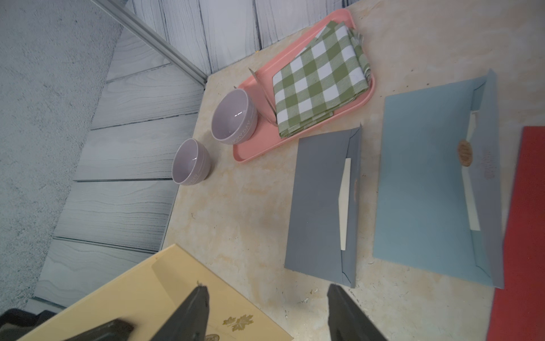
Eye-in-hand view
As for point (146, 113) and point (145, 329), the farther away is point (146, 113).
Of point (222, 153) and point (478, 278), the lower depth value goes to point (478, 278).
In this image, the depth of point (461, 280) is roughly 19.7 centimeters.
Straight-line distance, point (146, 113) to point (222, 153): 29.3 centimeters.
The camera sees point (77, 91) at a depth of 48.1 centimeters.
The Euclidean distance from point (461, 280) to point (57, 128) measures 78.4 centimeters.
